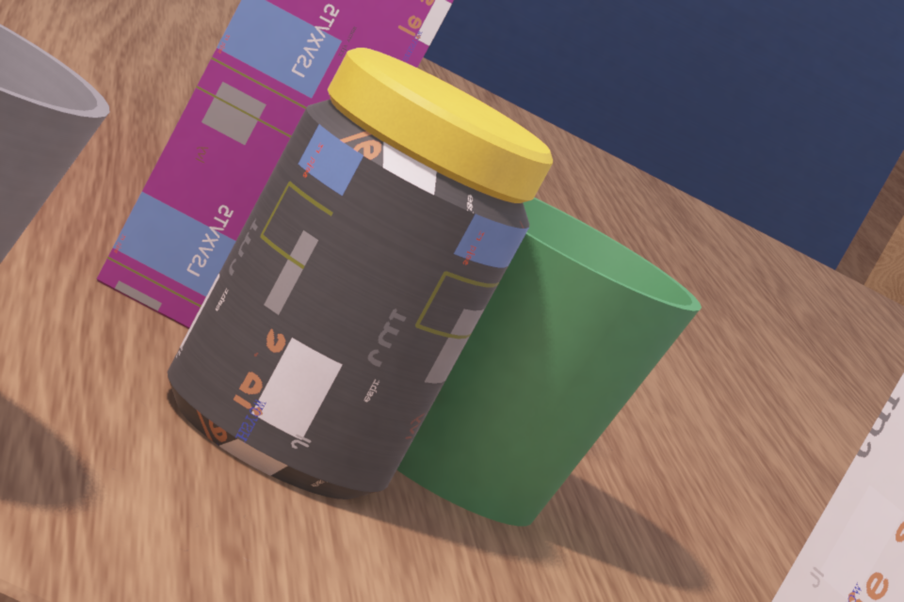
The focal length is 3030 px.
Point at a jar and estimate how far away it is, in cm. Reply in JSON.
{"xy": [358, 277], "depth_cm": 77.5}
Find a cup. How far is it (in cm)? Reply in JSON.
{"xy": [545, 368], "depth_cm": 84.7}
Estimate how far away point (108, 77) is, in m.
1.229
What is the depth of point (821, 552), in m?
0.778
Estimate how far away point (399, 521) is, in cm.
81.4
